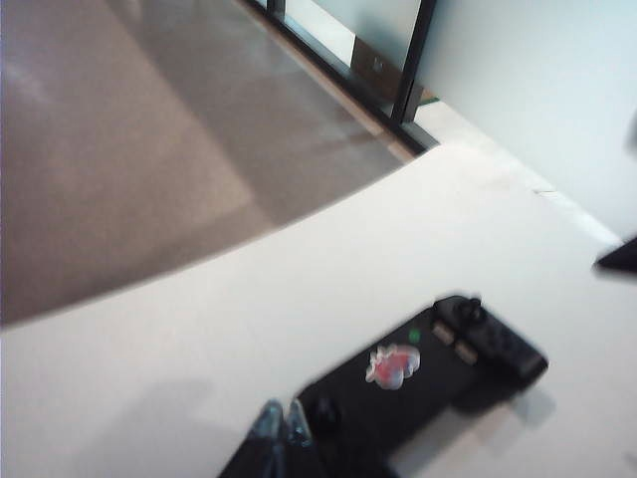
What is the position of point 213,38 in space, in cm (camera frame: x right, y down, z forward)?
(-57.9, -103.2, 232.0)

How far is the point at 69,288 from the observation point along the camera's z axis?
49.95 inches

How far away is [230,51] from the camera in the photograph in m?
2.258

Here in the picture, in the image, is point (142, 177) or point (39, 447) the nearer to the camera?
point (39, 447)

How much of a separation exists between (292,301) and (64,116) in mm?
1735

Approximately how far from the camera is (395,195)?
579 mm

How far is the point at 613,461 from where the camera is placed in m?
0.384

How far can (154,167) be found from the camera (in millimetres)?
1641

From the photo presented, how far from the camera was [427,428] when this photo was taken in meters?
0.384

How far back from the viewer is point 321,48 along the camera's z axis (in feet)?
7.461

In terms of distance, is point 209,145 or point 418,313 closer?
point 418,313

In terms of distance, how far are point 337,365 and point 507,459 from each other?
0.158 m

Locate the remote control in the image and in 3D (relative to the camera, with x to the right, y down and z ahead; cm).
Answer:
(393, 364), at (5.7, 10.7, 38.9)

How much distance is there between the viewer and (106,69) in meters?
2.018

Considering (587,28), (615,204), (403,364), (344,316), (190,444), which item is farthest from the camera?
(615,204)

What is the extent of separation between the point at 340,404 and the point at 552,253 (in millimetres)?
341

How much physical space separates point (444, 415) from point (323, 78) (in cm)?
205.3

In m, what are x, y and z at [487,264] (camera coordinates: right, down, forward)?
(0.184, 0.028, 0.519)
